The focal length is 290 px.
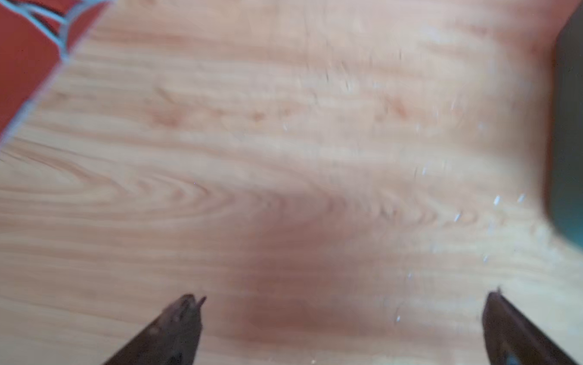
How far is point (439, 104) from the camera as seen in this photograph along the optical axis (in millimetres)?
224

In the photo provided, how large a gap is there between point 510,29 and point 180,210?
339mm

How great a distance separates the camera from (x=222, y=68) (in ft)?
0.858

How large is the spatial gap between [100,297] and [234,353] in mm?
85

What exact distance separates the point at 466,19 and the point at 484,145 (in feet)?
0.474

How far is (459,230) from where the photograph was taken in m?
0.186

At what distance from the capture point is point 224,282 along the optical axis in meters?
0.193

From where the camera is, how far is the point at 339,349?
172 mm

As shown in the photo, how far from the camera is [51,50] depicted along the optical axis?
328mm

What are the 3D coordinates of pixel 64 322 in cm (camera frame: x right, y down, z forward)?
(-12.3, 7.1, 19.6)

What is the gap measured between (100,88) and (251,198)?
16.4cm

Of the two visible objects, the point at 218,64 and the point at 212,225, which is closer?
the point at 212,225

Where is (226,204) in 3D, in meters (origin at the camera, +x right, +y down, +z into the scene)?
(-0.042, 0.013, 0.212)

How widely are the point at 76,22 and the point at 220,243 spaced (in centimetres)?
31.3

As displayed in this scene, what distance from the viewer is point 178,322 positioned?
9.5 cm

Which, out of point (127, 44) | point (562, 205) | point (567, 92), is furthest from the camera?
point (127, 44)

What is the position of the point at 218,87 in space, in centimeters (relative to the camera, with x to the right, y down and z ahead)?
(-6.0, -7.7, 25.4)

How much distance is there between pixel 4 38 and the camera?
292mm

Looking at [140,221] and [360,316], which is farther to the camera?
[140,221]

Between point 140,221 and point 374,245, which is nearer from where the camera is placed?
point 374,245

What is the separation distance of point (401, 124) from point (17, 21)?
1.182 ft

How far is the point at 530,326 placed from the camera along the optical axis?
0.073 m

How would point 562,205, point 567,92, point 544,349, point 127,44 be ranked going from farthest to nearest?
point 127,44 > point 567,92 > point 562,205 > point 544,349
